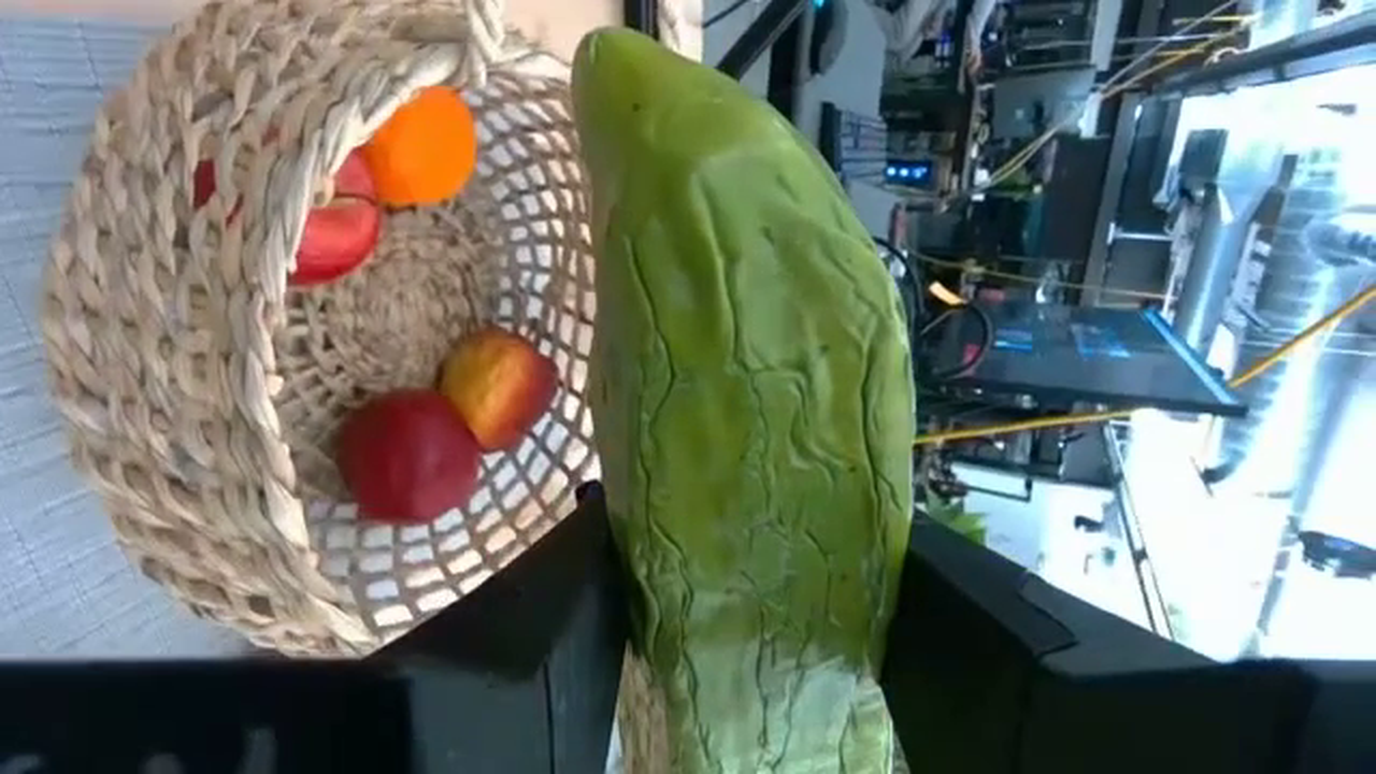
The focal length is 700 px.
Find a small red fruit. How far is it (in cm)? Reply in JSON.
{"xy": [409, 452], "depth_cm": 39.7}
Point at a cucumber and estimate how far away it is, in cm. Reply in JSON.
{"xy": [753, 373], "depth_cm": 7.4}
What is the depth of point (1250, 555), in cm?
406.0
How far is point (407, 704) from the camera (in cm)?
3.6
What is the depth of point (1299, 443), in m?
3.929
